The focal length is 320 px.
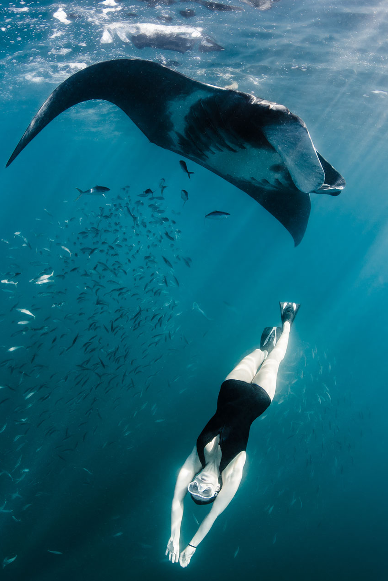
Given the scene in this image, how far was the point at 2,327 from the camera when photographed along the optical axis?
1552 cm

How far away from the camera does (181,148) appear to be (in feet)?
15.6

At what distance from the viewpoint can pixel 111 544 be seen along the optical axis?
28.6 feet

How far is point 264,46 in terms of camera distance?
33.5 ft

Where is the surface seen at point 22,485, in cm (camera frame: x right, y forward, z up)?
(-452, 840, -515)

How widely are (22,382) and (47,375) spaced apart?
0.93 metres

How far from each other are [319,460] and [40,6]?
20920 millimetres

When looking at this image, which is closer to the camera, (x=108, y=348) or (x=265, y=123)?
(x=265, y=123)

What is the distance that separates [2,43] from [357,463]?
99.1ft

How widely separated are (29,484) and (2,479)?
0.74 meters

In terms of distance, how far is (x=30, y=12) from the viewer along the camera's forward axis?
9933 mm

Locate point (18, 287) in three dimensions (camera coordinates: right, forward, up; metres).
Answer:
(-10.74, 19.55, 0.17)

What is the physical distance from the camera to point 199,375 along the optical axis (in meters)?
15.0

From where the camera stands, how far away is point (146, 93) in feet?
12.2

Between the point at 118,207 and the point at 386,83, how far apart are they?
10582 mm

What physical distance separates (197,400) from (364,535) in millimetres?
11282

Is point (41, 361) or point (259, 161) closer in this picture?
point (259, 161)

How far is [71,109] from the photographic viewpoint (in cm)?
2180

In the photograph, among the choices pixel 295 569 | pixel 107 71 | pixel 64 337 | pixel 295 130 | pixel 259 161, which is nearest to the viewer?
pixel 295 130

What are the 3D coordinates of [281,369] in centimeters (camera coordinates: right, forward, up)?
(347, 1259, -313)

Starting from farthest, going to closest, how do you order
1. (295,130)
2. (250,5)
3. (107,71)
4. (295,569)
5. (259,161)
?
1. (295,569)
2. (250,5)
3. (259,161)
4. (107,71)
5. (295,130)

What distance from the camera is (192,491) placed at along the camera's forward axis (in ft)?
9.85

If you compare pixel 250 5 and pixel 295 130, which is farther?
pixel 250 5
